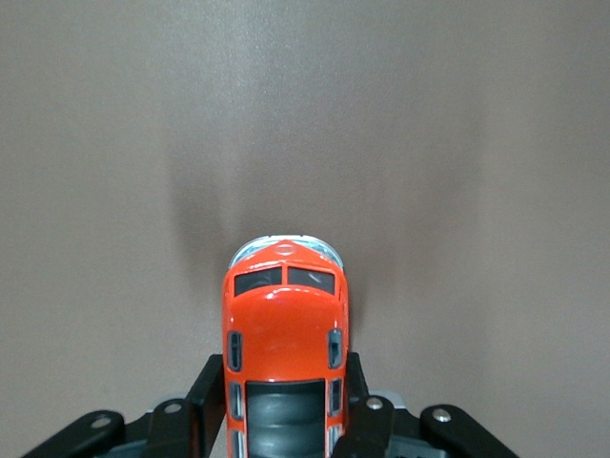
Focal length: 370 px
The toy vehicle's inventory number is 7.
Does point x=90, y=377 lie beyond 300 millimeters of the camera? no
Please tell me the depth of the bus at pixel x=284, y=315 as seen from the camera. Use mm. ~126 millimeters
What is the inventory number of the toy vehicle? The toy vehicle's inventory number is 7.
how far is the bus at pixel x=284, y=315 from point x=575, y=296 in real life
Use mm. ~146 millimeters
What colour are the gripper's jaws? The gripper's jaws are black.
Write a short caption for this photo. A toy vehicle is held between the black jaws of a gripper above a plain surface.
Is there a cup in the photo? No, there is no cup in the photo.
